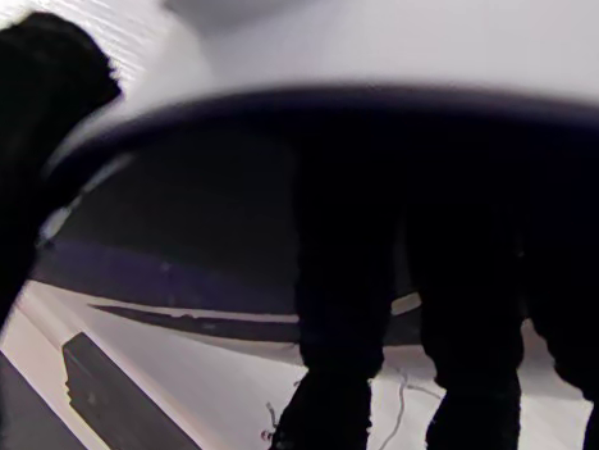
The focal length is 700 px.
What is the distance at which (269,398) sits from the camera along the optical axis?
386 millimetres

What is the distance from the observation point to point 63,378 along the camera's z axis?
65.3cm

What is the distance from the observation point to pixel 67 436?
0.62 m

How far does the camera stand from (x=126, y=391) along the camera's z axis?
24.60 inches
